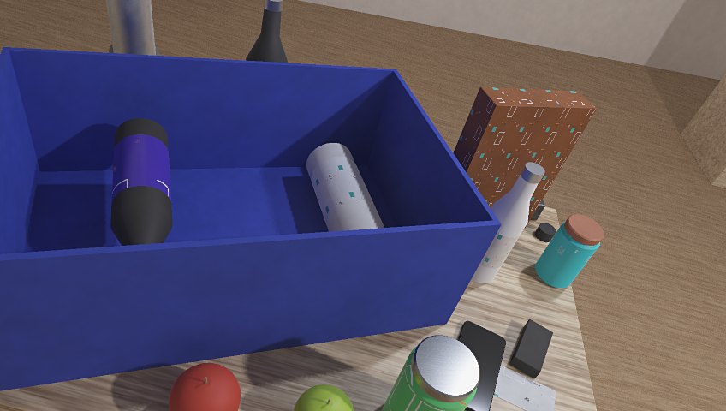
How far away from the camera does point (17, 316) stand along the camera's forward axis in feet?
1.664

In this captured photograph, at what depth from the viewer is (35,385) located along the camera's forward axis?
23.31 inches

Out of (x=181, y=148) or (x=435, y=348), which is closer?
(x=435, y=348)

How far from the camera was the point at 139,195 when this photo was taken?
66.1 cm

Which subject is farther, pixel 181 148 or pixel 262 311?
pixel 181 148

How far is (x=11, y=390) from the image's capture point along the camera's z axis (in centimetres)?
58.3

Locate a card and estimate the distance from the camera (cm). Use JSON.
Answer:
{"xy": [524, 391], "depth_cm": 72.9}

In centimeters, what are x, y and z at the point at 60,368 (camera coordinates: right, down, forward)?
(-34.9, 18.8, 58.4)

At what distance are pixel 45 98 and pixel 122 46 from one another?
0.189 m

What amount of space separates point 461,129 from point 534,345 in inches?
88.60

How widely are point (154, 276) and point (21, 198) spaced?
0.348 metres

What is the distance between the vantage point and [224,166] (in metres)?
0.943

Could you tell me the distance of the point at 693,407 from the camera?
1.804 m

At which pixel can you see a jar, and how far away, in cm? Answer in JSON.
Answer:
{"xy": [569, 251], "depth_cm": 84.5}

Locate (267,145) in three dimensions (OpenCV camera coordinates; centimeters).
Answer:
(-17.7, -11.2, 93.8)

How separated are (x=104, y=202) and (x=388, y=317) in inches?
19.44

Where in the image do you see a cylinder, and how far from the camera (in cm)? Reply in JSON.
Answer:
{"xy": [544, 232], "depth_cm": 98.0}

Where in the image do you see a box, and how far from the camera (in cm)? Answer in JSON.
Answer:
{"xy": [532, 348], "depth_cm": 76.4}

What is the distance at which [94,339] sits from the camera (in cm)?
56.6

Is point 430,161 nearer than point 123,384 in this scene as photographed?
No

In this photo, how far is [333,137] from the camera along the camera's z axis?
3.189ft
